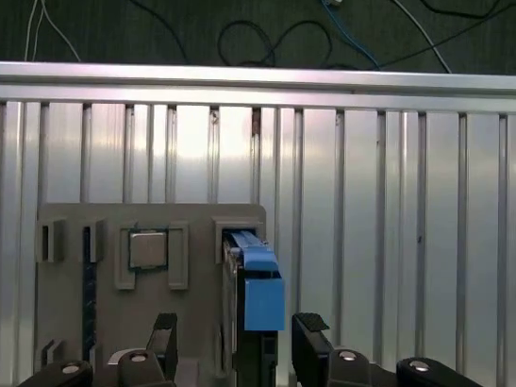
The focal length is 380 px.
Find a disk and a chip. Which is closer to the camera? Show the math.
Disk: pixel (260, 288), depth: about 19.1 cm
Chip: pixel (148, 249), depth: about 33.2 cm
Comparison: 19.1 < 33.2
Answer: disk
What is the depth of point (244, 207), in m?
0.345
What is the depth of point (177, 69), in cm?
35.5
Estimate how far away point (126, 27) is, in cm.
120.8
